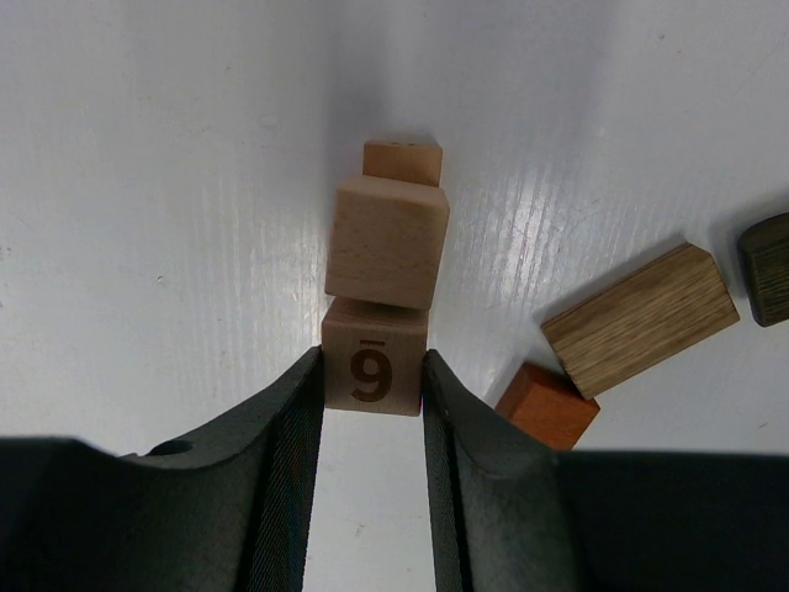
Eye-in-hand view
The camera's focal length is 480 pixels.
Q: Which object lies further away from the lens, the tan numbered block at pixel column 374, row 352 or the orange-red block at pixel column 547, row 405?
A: the orange-red block
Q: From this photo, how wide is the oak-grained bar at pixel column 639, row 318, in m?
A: 0.033 meters
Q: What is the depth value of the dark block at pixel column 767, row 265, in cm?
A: 15.3 centimeters
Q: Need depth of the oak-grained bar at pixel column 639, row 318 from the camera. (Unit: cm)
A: 16.4 centimeters
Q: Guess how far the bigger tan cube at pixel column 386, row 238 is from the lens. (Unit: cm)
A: 12.5 centimeters
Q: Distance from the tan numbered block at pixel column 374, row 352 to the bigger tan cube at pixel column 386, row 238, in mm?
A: 32 millimeters
